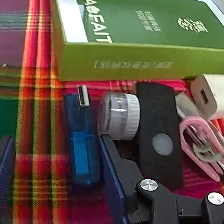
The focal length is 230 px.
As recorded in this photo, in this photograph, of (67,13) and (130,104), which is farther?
(67,13)

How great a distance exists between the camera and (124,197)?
80 mm

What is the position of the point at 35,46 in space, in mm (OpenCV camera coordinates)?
(-57, -49, 162)

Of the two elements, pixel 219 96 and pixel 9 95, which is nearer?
pixel 9 95

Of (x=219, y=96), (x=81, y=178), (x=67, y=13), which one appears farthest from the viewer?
(x=67, y=13)

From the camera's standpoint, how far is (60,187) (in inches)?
4.61

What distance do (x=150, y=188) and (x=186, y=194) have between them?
0.212ft

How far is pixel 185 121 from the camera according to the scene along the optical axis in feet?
0.448

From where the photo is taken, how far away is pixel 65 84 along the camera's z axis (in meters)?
0.151

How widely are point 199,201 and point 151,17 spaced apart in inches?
7.32

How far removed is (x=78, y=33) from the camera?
177mm

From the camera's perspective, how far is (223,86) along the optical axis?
16.4 cm

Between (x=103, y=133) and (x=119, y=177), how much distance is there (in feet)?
0.132

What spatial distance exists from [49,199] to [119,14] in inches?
6.71

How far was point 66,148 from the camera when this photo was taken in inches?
5.11

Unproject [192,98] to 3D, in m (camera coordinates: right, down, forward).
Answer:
(0.064, -0.009, 0.176)

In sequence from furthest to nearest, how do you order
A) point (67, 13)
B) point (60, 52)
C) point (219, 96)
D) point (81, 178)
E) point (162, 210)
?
point (67, 13), point (219, 96), point (60, 52), point (81, 178), point (162, 210)

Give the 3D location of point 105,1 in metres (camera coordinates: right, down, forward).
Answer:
(-0.003, -0.109, 0.213)

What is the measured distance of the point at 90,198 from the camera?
0.119m

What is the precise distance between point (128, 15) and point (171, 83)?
0.269 ft

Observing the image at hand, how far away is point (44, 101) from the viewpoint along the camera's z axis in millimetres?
141

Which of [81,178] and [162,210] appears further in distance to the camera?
[81,178]

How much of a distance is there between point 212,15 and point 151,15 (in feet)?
0.345
